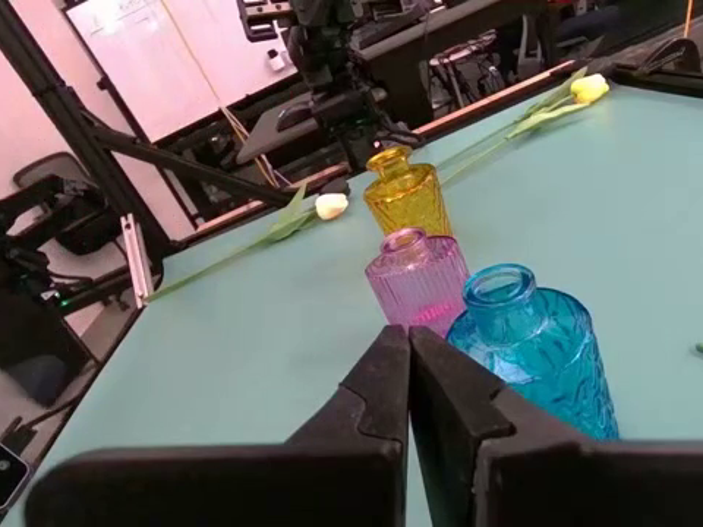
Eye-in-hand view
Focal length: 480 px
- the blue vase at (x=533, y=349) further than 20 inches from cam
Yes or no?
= no
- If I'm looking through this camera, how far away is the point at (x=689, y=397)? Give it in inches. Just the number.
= 9.0
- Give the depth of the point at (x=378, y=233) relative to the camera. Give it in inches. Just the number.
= 21.6
